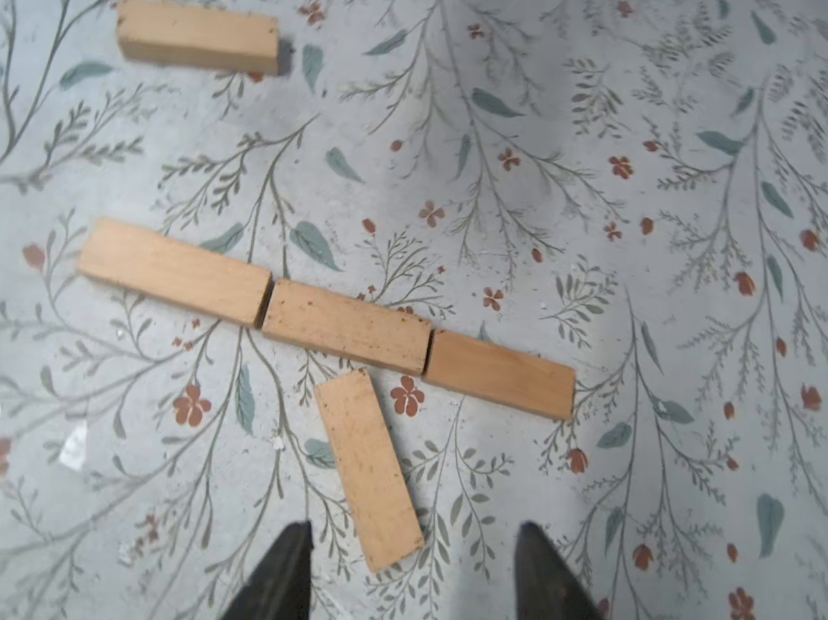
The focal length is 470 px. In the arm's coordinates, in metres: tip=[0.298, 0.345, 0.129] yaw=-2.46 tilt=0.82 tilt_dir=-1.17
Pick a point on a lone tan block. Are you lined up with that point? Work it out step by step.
Lone tan block: pixel (197, 36)
Going straight down, the gripper lands at: (343, 497)
Gap right in the image ≈ -0.086 m
Gap up in the image ≈ 0.205 m
Image right, in the arm's axes = (cos(yaw), sin(yaw)) = (cos(-2.46), sin(-2.46)) = (-0.777, -0.630)
Image up, in the arm's axes = (-sin(yaw), cos(yaw)) = (0.630, -0.777)
Move = gap right × image right + gap up × image up = -0.086 × (-0.777, -0.630) + 0.205 × (0.630, -0.777) = (0.196, -0.105) m
Goal = tip + move = (0.298, 0.345) + (0.196, -0.105) = (0.494, 0.240) m
Distance to move = √(0.196² + (-0.105)²) = 0.222 m
Lined up (within 0.02 m)? 0.222 ≥ 0.02, so no
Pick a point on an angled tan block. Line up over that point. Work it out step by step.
Angled tan block: pixel (368, 471)
Going straight down, the gripper lands at: (343, 497)
Gap right in the image ≈ 0.010 m
Gap up in the image ≈ 0.009 m
Image right, in the arm's axes = (cos(yaw), sin(yaw)) = (cos(-2.46), sin(-2.46)) = (-0.777, -0.630)
Image up, in the arm's axes = (-sin(yaw), cos(yaw)) = (0.630, -0.777)
Move = gap right × image right + gap up × image up = 0.010 × (-0.777, -0.630) + 0.009 × (0.630, -0.777) = (-0.002, -0.013) m
Goal = tip + move = (0.298, 0.345) + (-0.002, -0.013) = (0.296, 0.332) m
Distance to move = √((-0.002)² + (-0.013)²) = 0.013 m
Lined up before moving (within 0.02 m)? 0.013 < 0.02, so yes
